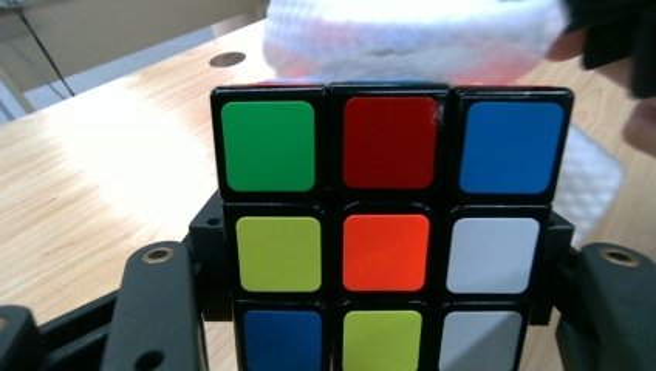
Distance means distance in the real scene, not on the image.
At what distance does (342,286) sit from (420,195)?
0.081ft

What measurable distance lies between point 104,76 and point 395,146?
1674 mm

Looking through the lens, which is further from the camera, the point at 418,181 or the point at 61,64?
the point at 61,64

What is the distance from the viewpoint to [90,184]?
0.276 m

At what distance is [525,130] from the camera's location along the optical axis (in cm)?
6.1

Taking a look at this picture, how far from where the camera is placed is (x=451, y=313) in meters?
0.070

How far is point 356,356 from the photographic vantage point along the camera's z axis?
0.074 metres

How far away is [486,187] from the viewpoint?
6.4 cm

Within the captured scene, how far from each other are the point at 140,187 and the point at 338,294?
0.823 ft

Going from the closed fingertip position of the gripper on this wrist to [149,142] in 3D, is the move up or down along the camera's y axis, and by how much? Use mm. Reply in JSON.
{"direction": "up", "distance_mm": 42}

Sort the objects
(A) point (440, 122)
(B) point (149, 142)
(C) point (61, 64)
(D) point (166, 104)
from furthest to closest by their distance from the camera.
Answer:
1. (C) point (61, 64)
2. (D) point (166, 104)
3. (B) point (149, 142)
4. (A) point (440, 122)

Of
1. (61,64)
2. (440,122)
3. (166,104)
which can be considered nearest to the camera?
(440,122)

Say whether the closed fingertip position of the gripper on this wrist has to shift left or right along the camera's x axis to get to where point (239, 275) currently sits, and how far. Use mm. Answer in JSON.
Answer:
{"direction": "left", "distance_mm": 29}

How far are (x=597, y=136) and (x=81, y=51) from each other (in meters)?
1.620

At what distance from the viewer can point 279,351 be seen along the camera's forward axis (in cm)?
7.5

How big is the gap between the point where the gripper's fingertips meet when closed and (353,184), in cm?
4.7

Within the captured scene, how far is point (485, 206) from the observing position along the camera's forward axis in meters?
0.065

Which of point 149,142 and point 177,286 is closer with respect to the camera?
point 177,286

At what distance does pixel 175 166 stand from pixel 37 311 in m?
0.134

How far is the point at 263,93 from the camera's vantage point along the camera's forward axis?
61mm

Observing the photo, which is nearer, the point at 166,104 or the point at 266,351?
the point at 266,351

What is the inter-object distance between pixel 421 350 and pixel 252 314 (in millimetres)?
37

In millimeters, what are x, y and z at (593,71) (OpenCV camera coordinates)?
(272, -117, 341)

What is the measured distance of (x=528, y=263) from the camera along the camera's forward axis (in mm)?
67

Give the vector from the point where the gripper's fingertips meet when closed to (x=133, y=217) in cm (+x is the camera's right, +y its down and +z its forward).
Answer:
(-15.2, 2.1, 13.2)

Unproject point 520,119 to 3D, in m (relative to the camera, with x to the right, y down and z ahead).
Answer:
(0.035, -0.012, 0.060)

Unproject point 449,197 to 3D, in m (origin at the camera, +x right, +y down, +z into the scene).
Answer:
(0.023, 0.002, 0.064)
